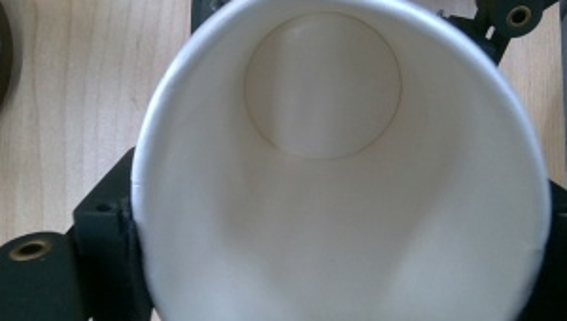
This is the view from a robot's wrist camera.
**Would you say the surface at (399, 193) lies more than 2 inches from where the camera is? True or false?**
True

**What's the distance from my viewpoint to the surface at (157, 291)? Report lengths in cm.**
7.1

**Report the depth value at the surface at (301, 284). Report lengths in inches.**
3.7

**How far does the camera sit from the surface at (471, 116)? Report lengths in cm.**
7.3

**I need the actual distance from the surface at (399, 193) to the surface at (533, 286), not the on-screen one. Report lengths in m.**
0.040

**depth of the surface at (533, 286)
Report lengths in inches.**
2.7

